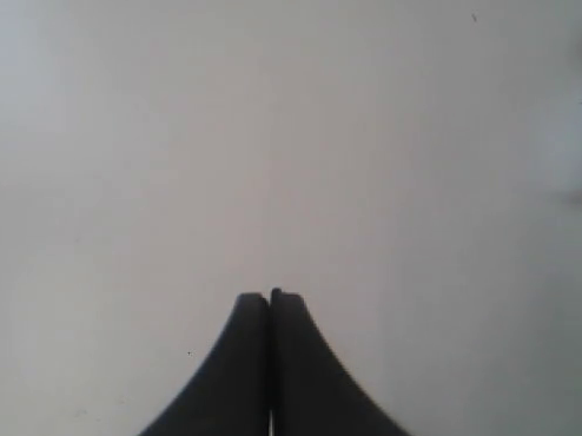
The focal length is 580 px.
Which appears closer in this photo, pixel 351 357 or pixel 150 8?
pixel 351 357

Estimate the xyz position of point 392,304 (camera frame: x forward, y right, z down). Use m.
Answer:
(0.307, 0.052, 0.044)

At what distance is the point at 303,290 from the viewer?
12.05 inches

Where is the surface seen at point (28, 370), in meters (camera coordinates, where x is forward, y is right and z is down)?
(0.283, -0.127, 0.074)

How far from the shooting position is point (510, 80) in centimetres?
36.5

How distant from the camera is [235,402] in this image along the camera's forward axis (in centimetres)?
7.9

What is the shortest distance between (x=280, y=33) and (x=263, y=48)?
0.02 m

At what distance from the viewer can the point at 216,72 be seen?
13.97 inches

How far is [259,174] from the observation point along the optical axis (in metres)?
0.33

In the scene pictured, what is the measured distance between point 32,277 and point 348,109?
20.2cm

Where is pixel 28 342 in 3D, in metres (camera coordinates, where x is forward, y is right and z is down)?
(0.287, -0.130, 0.061)

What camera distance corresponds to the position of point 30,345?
0.29 metres

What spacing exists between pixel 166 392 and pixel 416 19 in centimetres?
27.5

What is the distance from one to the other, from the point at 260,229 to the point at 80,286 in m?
0.10

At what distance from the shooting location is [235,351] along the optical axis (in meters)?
0.09

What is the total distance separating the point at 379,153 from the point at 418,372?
12.2 cm

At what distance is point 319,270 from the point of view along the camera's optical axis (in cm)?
31.1

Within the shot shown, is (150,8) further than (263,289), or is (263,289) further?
(150,8)

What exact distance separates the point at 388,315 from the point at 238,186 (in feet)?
0.35

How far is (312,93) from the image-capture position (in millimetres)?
353
